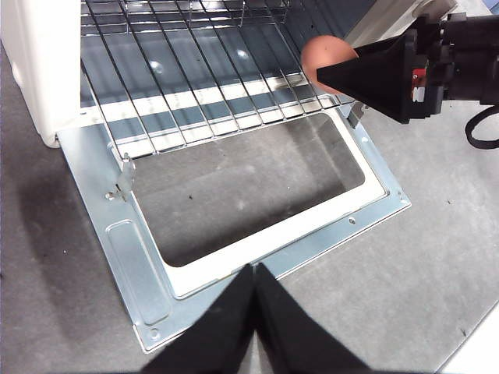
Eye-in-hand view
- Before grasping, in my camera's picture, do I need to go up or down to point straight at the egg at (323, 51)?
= up
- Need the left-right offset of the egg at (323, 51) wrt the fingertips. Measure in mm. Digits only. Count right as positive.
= 59
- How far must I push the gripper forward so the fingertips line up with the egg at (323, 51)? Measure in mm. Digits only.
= 233
